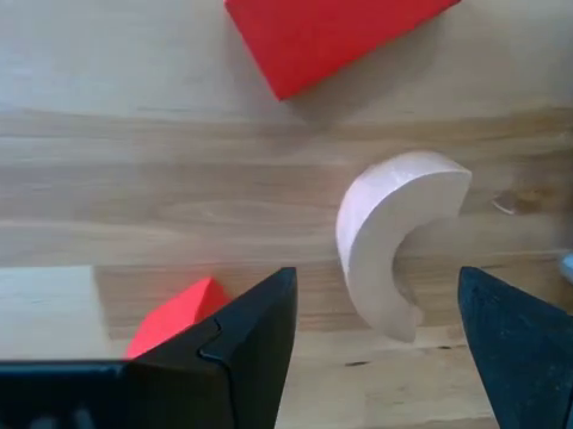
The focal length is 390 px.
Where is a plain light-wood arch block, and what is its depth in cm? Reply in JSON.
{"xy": [396, 242], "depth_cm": 13.0}
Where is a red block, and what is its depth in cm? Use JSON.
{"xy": [327, 37], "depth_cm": 11.1}
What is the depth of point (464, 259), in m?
0.156
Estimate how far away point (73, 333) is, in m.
0.146
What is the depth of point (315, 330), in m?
0.159
